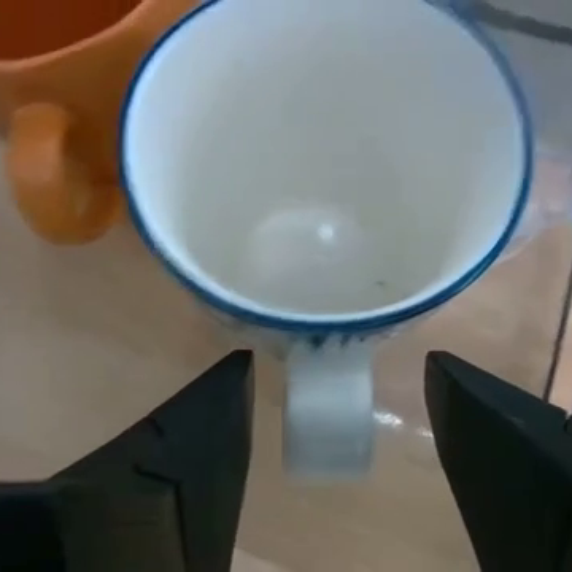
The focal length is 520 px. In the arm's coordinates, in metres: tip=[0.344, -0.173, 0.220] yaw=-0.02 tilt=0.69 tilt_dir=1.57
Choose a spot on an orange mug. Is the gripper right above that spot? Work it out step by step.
Orange mug: pixel (32, 61)
Going straight down, the gripper lands at: (337, 411)
Gap right in the image ≈ -0.074 m
Gap up in the image ≈ 0.071 m
Image right, in the arm's axes = (cos(yaw), sin(yaw)) = (cos(-0.02), sin(-0.02)) = (1.000, -0.020)
Image up, in the arm's axes = (-sin(yaw), cos(yaw)) = (0.020, 1.000)
Move = gap right × image right + gap up × image up = -0.074 × (1.000, -0.020) + 0.071 × (0.020, 1.000) = (-0.073, 0.072) m
Goal = tip + move = (0.344, -0.173) + (-0.073, 0.072) = (0.271, -0.101) m
Distance to move = √((-0.073)² + 0.072²) = 0.103 m
Lined up (within 0.02 m)? 0.103 ≥ 0.02, so no
